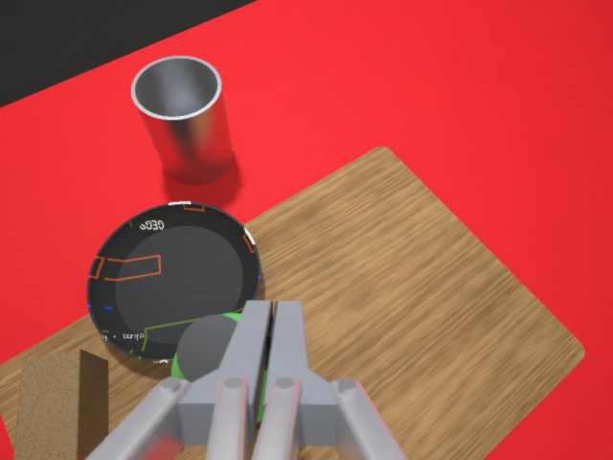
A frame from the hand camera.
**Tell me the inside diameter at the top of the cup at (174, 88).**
7 centimetres

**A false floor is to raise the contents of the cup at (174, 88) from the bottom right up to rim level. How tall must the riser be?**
9 centimetres

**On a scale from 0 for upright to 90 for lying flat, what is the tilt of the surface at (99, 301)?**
42°

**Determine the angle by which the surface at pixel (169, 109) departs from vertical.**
0°

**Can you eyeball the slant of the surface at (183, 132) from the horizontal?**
90°

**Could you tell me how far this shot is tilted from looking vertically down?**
27°

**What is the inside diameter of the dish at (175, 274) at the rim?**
14 centimetres

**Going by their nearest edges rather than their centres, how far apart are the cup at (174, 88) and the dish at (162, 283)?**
3 centimetres

